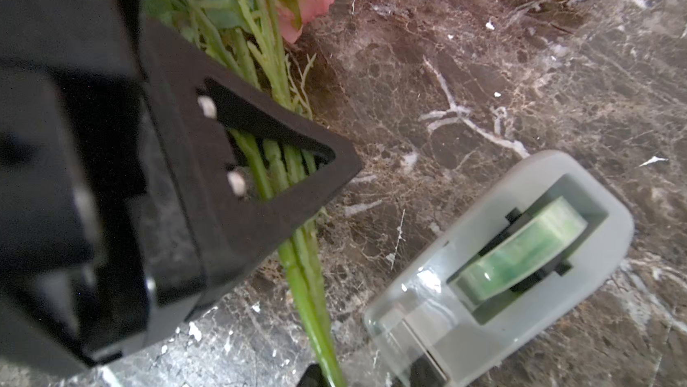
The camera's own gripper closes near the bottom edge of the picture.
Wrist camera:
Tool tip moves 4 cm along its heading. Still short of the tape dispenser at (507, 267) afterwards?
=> No
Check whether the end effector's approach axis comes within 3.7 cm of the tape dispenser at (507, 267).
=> No
